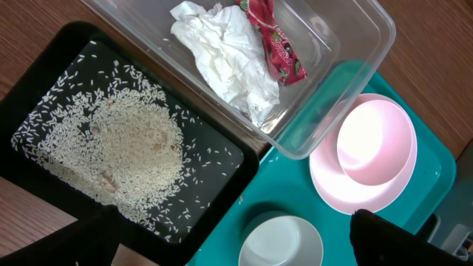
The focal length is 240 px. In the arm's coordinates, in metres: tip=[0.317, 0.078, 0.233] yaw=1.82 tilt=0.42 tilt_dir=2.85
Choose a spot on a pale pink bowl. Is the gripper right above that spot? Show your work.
Pale pink bowl: pixel (373, 140)
Where the gripper would land: (197, 141)
Error right in the picture ≈ 0.275 m
Error up in the picture ≈ -0.003 m
Picture right, in the arm's axes = (cos(yaw), sin(yaw)) = (cos(1.82), sin(1.82)) = (-0.247, 0.969)
Picture up, in the arm's axes = (-sin(yaw), cos(yaw)) = (-0.969, -0.247)
Move = error right × picture right + error up × picture up = 0.275 × (-0.247, 0.969) + (-0.003) × (-0.969, -0.247) = (-0.065, 0.267) m
Goal = tip + move = (0.317, 0.078) + (-0.065, 0.267) = (0.252, 0.345) m
Length of the move = √((-0.065)² + 0.267²) = 0.275 m
Lined up (within 0.02 m)? 0.275 ≥ 0.02, so no
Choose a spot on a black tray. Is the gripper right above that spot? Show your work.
Black tray: pixel (20, 171)
Where the gripper would land: (197, 141)
Error right in the picture ≈ -0.211 m
Error up in the picture ≈ -0.031 m
Picture right, in the arm's axes = (cos(yaw), sin(yaw)) = (cos(1.82), sin(1.82)) = (-0.247, 0.969)
Picture up, in the arm's axes = (-sin(yaw), cos(yaw)) = (-0.969, -0.247)
Move = error right × picture right + error up × picture up = -0.211 × (-0.247, 0.969) + (-0.031) × (-0.969, -0.247) = (0.082, -0.197) m
Goal = tip + move = (0.317, 0.078) + (0.082, -0.197) = (0.399, -0.119) m
Length of the move = √(0.082² + (-0.197)²) = 0.213 m
Lined up (within 0.02 m)? 0.213 ≥ 0.02, so no
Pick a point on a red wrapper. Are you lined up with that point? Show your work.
Red wrapper: pixel (284, 66)
Where the gripper would land: (197, 141)
Error right in the picture ≈ 0.102 m
Error up in the picture ≈ 0.096 m
Picture right, in the arm's axes = (cos(yaw), sin(yaw)) = (cos(1.82), sin(1.82)) = (-0.247, 0.969)
Picture up, in the arm's axes = (-sin(yaw), cos(yaw)) = (-0.969, -0.247)
Move = error right × picture right + error up × picture up = 0.102 × (-0.247, 0.969) + 0.096 × (-0.969, -0.247) = (-0.118, 0.075) m
Goal = tip + move = (0.317, 0.078) + (-0.118, 0.075) = (0.199, 0.153) m
Length of the move = √((-0.118)² + 0.075²) = 0.140 m
Lined up (within 0.02 m)? 0.140 ≥ 0.02, so no
